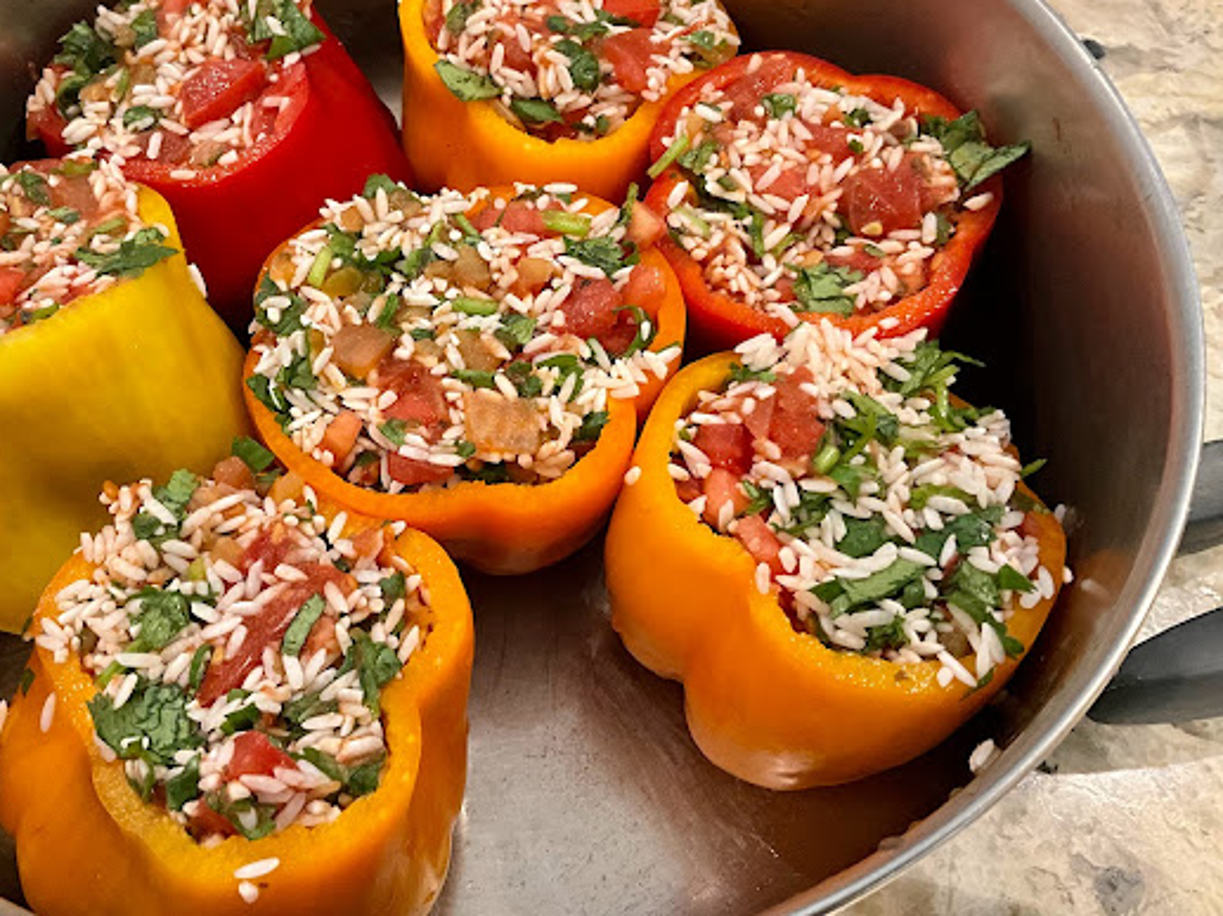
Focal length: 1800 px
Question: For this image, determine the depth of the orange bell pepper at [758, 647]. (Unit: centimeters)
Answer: Seen from the camera, the orange bell pepper at [758, 647] lies at a depth of 31.6 cm.

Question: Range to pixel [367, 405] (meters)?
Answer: Pixel [367, 405] sits 0.340 m from the camera.

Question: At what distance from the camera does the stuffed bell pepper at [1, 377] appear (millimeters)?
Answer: The camera sees the stuffed bell pepper at [1, 377] at a depth of 332 mm.

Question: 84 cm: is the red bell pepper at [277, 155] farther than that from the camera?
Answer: No.

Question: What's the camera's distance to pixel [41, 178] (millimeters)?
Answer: The camera sees pixel [41, 178] at a depth of 368 mm.

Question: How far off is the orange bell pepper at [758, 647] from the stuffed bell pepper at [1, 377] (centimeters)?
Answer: The actual distance between the stuffed bell pepper at [1, 377] and the orange bell pepper at [758, 647] is close to 14.6 cm.

